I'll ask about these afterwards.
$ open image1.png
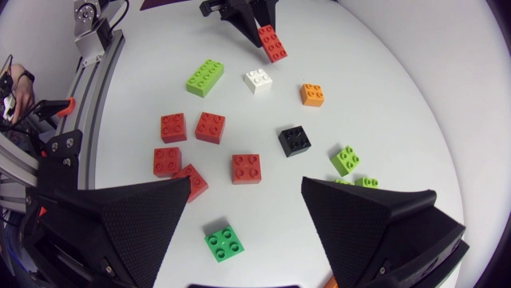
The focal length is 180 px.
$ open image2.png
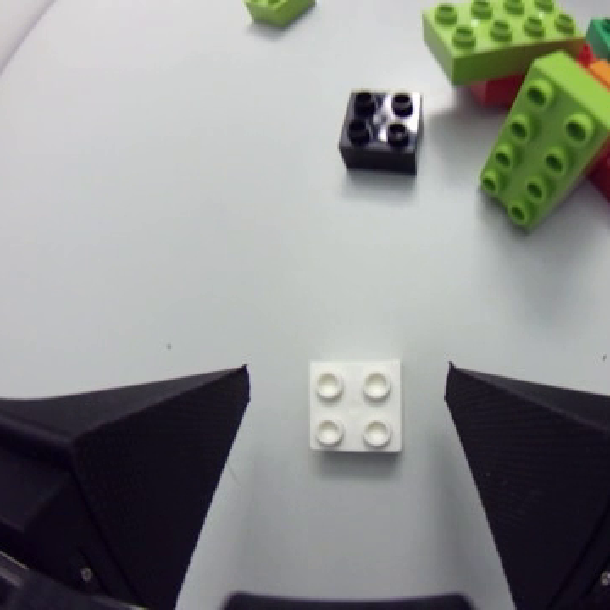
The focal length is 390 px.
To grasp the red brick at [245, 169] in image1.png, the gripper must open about 3 cm.
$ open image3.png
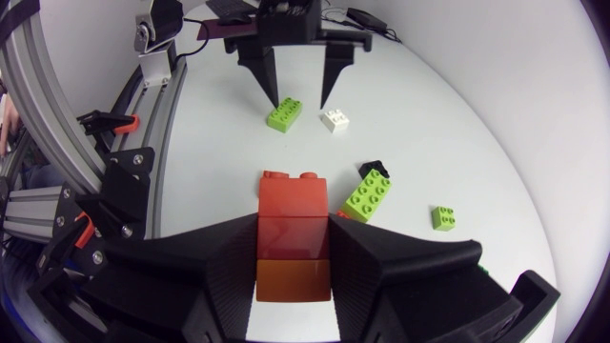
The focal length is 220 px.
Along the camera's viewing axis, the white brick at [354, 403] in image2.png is 12 cm out.
